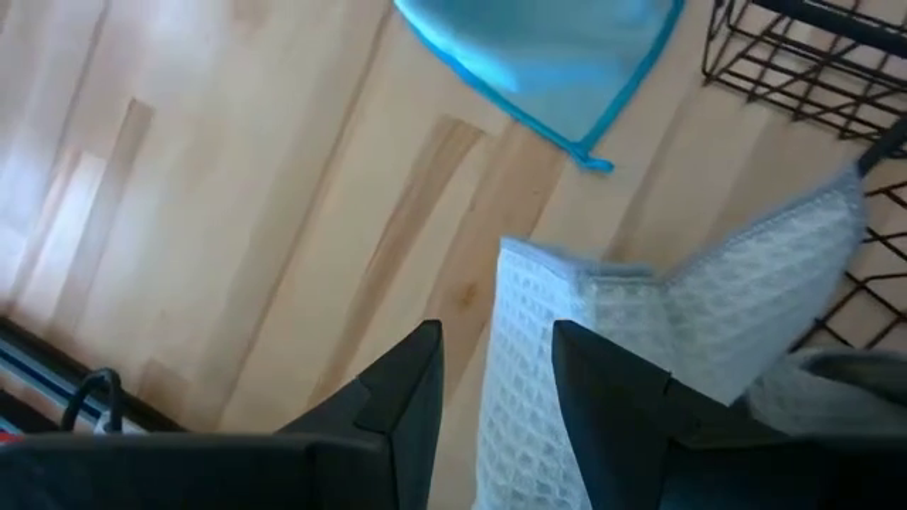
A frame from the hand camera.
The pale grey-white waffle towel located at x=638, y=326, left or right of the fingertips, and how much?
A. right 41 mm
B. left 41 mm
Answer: A.
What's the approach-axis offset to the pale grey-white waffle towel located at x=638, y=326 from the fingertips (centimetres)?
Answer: 1.9 cm
